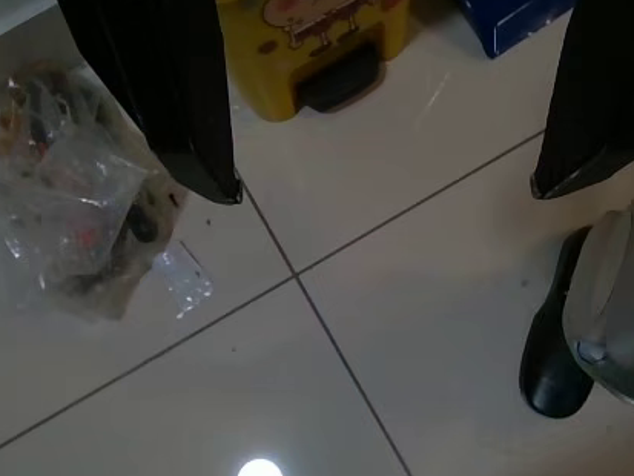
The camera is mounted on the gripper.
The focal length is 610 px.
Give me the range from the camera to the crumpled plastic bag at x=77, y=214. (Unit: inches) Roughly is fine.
24 in

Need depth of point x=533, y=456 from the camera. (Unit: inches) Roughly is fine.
23 in

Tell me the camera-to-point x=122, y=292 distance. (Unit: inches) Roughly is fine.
26 in

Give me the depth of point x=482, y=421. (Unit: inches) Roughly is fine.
24 in

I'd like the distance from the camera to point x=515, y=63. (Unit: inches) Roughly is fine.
27 in

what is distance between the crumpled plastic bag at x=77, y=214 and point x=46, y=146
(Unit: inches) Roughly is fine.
3 in

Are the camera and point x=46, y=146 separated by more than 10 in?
Yes

